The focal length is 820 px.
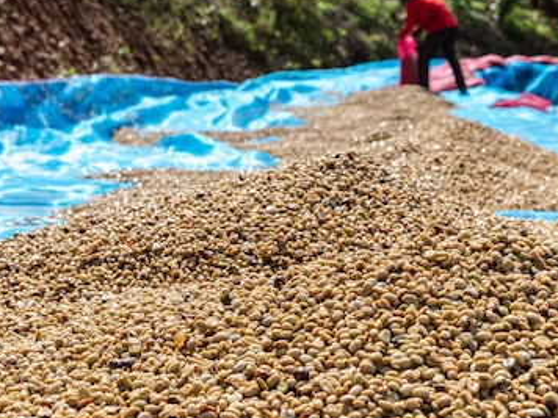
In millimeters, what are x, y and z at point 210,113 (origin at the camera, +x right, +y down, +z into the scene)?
(-676, -946, 8090)

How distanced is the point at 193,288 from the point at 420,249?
2.71 feet

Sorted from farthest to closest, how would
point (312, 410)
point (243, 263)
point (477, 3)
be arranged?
point (477, 3)
point (243, 263)
point (312, 410)

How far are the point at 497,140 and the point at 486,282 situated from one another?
3862 mm

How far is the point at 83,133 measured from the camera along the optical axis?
670 cm

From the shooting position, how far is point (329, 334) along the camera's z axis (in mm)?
2444

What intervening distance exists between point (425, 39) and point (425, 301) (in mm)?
6746

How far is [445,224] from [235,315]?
3.00 feet

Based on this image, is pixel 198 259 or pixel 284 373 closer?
pixel 284 373

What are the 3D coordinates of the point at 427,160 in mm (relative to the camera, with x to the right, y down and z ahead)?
(932, -306, 5183)

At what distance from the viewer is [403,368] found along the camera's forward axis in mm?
2274

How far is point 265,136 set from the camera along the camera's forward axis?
714 cm

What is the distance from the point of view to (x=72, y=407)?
227cm

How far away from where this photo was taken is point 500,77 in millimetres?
10219

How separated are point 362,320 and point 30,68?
6.36m

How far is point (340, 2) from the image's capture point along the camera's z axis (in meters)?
13.8

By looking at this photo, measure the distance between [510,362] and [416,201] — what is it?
1264 mm

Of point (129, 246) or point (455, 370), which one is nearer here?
point (455, 370)

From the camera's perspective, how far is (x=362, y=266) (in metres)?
2.78

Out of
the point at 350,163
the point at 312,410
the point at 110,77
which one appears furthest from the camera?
the point at 110,77

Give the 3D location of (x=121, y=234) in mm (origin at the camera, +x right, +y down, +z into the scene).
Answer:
(-681, 109, 3528)

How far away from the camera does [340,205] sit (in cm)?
340

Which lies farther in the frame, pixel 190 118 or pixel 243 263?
pixel 190 118
